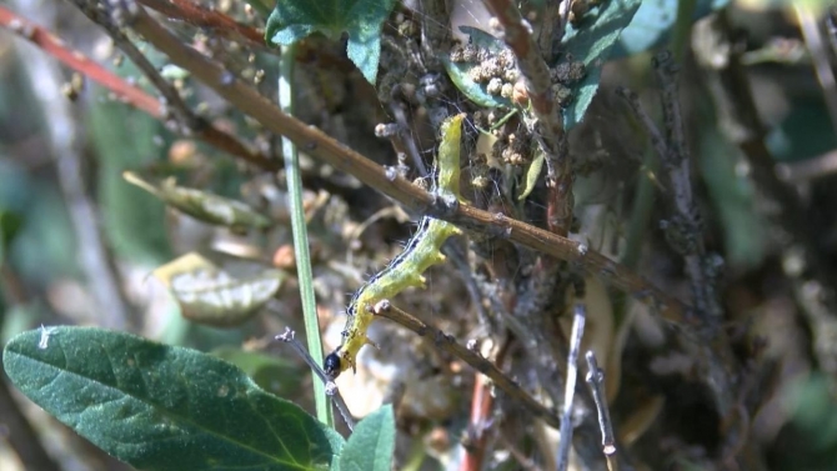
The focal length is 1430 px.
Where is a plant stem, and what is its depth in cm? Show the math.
Position in the image: (301, 233)
Opposite edges: (282, 49), (327, 424)
Apparent size = √((327 − 282)² + (424 − 49)²) = 378 px
True size ≈ 4.1 cm
Depth = focal length × true size / apparent size = 1430 × 4.1 / 378 = 15.5 cm
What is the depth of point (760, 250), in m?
0.245
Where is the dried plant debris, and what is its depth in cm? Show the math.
Position in the image: (203, 204)
Opposite edges: (123, 176), (269, 226)
Apparent size = √((269 − 123)² + (226 − 176)²) = 154 px
True size ≈ 2.0 cm
Depth = focal length × true size / apparent size = 1430 × 2.0 / 154 = 18.6 cm
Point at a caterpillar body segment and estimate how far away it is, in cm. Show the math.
Position in the image: (406, 260)
Opposite edges: (334, 377), (464, 115)
Apparent size = √((464 − 334)² + (377 − 115)²) = 292 px
True size ≈ 3.1 cm
Depth = focal length × true size / apparent size = 1430 × 3.1 / 292 = 15.2 cm
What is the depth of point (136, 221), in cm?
23.8
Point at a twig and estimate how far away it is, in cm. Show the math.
Position in the image: (683, 196)
Opposite edges: (661, 54), (708, 321)
Apparent size = √((708 − 661)² + (321 − 54)²) = 271 px
True size ≈ 3.1 cm
Depth = focal length × true size / apparent size = 1430 × 3.1 / 271 = 16.4 cm
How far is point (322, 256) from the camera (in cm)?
19.0
